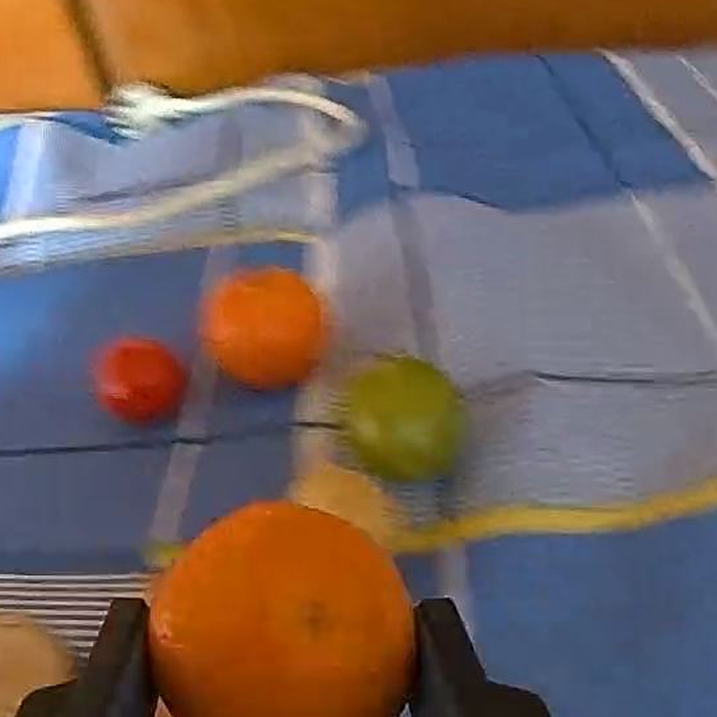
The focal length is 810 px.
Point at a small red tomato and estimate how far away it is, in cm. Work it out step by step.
Location: (140, 379)
Endpoints: (95, 380), (186, 380)
Size in pixels = 186 - 95 = 91 px
Physical size ~ 2.9 cm
Distance = focal length * physical size / size in pixels = 810 * 2.9 / 91 = 25.8 cm
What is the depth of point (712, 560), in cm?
17.2
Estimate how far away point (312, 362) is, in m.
0.250
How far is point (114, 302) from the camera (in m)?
0.308
